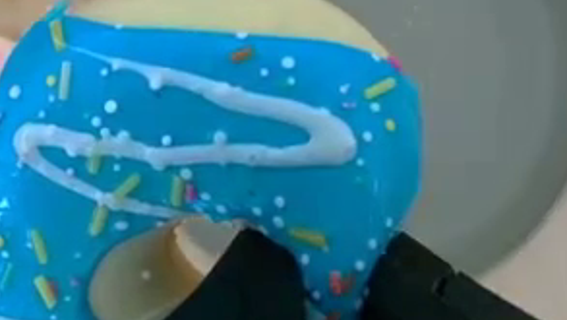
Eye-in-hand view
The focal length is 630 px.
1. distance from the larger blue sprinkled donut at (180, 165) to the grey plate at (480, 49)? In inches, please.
8.9
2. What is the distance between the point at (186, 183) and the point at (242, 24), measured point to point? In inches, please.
0.9
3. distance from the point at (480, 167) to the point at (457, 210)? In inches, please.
0.9
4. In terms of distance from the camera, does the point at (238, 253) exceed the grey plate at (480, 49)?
No
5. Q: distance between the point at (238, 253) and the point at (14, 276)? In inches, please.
1.3
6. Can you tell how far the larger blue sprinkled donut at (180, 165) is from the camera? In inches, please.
3.2
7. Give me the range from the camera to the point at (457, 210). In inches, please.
11.3
